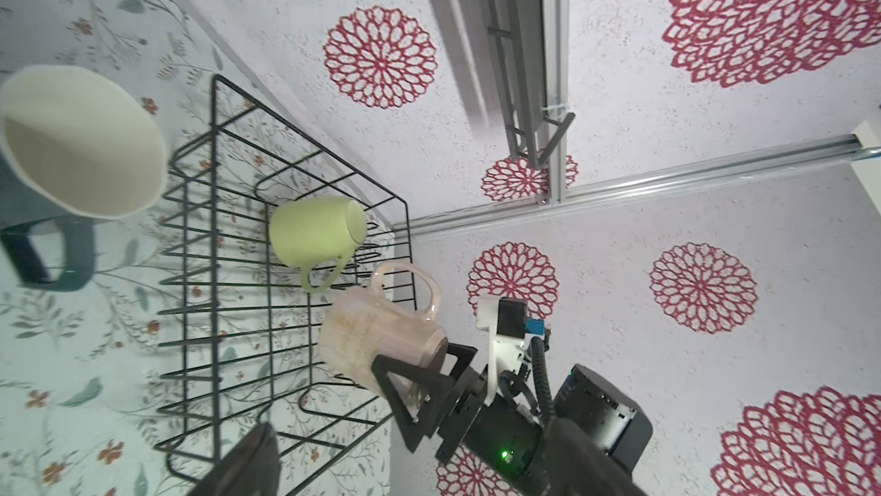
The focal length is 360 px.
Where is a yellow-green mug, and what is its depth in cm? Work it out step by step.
Pixel: (318, 228)
Edge pixels: (283, 264), (356, 201)
Size in pixels = sqrt((356 - 283)**2 + (264 - 201)**2) = 96 px
True size ~ 12.1 cm
Depth = focal length * true size / size in pixels = 360 * 12.1 / 96 = 45.4 cm
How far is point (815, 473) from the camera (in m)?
0.548
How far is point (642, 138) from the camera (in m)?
0.674
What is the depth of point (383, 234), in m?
0.855
